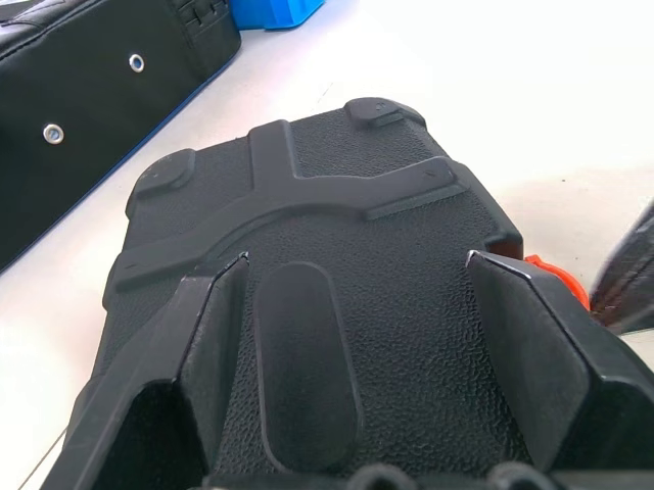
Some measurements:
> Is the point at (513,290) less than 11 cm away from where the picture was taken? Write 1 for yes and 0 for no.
1
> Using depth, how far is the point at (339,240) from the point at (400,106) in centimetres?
about 7.9 cm
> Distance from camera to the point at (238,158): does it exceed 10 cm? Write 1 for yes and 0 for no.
1
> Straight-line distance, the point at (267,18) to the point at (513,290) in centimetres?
about 47.3 cm
